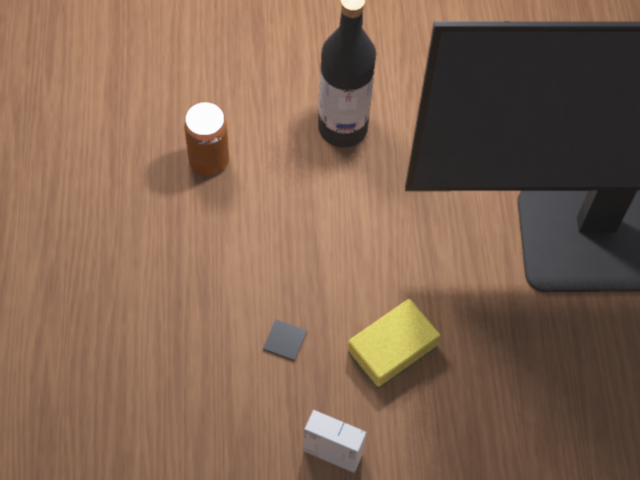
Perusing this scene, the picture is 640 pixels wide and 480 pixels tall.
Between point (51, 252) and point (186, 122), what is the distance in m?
0.27

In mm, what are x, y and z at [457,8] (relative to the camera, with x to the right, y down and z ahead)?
(219, -369, 1997)

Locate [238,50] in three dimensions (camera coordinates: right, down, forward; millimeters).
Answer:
(-127, -295, 1949)

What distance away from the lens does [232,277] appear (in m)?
1.77

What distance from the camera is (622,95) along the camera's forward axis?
1.48 metres

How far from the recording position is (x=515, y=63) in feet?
4.64

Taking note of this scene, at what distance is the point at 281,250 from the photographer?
1790mm

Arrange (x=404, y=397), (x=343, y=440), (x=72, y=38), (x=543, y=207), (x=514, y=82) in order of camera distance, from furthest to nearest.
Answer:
1. (x=72, y=38)
2. (x=543, y=207)
3. (x=404, y=397)
4. (x=343, y=440)
5. (x=514, y=82)

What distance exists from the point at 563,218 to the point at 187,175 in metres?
0.55

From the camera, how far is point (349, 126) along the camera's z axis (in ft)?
5.98

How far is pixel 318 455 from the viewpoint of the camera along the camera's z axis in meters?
1.64

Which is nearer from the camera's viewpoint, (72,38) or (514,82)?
(514,82)

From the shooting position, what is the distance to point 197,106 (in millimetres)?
1764

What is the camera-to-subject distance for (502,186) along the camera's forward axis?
1.66 m

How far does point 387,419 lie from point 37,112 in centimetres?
70.4

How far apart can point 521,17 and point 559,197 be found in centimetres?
33.5

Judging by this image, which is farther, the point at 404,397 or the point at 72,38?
the point at 72,38
